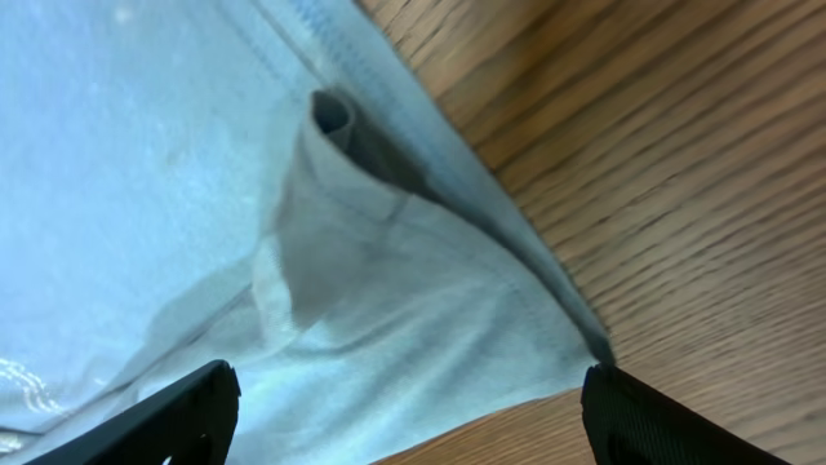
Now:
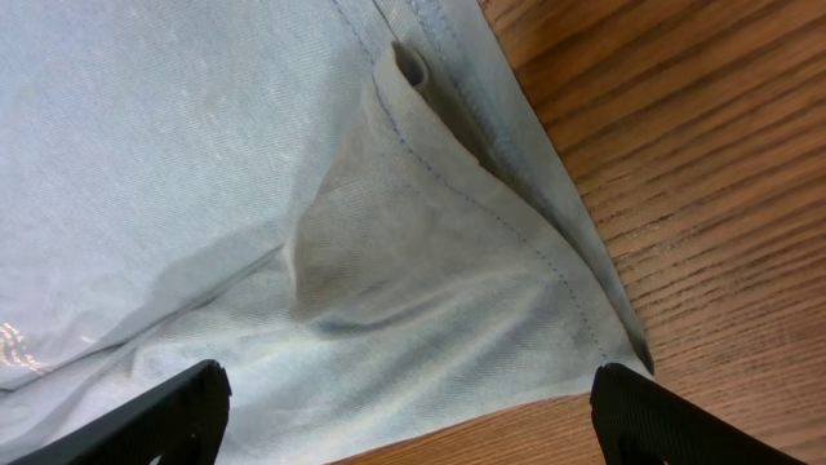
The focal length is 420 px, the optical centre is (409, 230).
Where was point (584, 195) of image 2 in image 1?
[523, 207]
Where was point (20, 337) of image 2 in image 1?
[42, 385]
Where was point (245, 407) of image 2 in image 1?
[248, 432]
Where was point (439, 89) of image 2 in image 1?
[370, 126]
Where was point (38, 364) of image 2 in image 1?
[61, 408]
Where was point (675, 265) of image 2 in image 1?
[622, 264]
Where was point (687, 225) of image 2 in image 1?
[626, 225]
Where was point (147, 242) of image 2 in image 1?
[139, 288]
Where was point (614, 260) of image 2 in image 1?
[563, 265]
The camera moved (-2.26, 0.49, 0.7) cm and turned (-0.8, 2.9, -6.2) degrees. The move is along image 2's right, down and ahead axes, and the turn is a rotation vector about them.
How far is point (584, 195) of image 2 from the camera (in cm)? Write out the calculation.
Same point in image 1: (523, 207)
Lens distortion: small
Corrected for the turn = (523, 207) rotated by (0.8, -2.9, 6.2) degrees = (503, 213)
Parallax in x = 503 − 584 = -81 px
Pixels from centre = 503 − 409 = 94 px
Depth = (focal length × move right − pixels from centre × move ahead) ÷ parallax = (420 × (-2.26) − 94 × 0.7) ÷ (-81) = (-949.2 − 65.8) ÷ (-81) = -1015 ÷ (-81) = 12.5 cm
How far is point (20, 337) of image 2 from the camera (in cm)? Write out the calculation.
Same point in image 1: (42, 385)
Lens distortion: small
Corrected for the turn = (42, 385) rotated by (0.8, -2.9, 6.2) degrees = (-11, 342)
Parallax in x = -11 − 20 = -31 px
Pixels from centre = -11 − 409 = -420 px
Depth = (focal length × move right − pixels from centre × move ahead) ÷ parallax = (420 × (-2.26) − (-420) × 0.7) ÷ (-31) = (-949.2 − (-294)) ÷ (-31) = -655.2 ÷ (-31) = 21.1 cm
